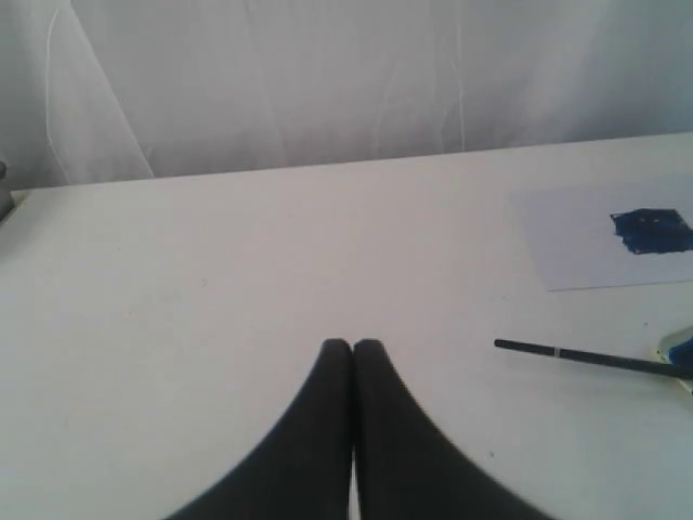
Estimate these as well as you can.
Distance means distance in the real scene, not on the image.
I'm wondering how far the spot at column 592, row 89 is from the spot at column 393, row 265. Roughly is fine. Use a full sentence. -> The direct distance between the spot at column 393, row 265 and the spot at column 592, row 89 works out to 495mm.
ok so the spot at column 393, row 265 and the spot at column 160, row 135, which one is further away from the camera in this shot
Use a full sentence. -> In this photo, of the spot at column 393, row 265 and the spot at column 160, row 135, the more distant one is the spot at column 160, row 135.
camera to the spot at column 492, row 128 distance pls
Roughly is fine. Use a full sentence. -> The camera is separated from the spot at column 492, row 128 by 930mm.
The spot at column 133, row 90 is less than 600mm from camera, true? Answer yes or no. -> No
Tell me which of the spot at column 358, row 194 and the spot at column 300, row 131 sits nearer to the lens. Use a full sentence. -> Of the spot at column 358, row 194 and the spot at column 300, row 131, nearest the camera position is the spot at column 358, row 194.
